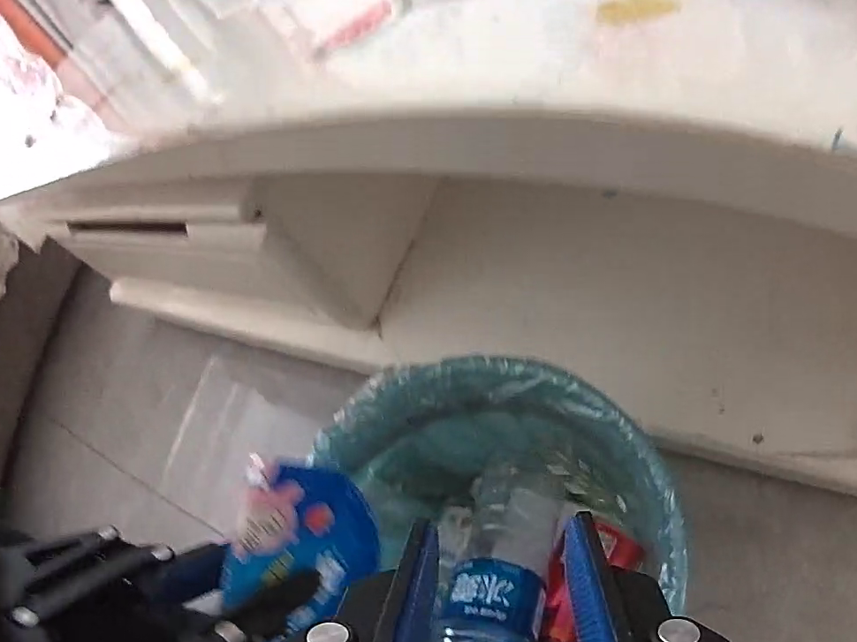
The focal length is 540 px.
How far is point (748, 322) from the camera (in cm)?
47.5
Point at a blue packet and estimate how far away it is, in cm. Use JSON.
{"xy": [273, 539], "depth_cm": 17.6}
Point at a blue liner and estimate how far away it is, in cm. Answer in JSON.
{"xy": [420, 431], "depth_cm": 38.0}
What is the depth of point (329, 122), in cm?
19.3
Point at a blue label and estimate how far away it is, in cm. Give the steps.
Location: (494, 590)
Edge pixels: (450, 584), (542, 606)
Size in pixels = √((542 − 450)² + (606 − 584)²) = 95 px
True size ≈ 5.9 cm
Distance from the camera = focal length × true size / size in pixels = 540 × 5.9 / 95 = 33.5 cm
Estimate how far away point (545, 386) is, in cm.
32.2
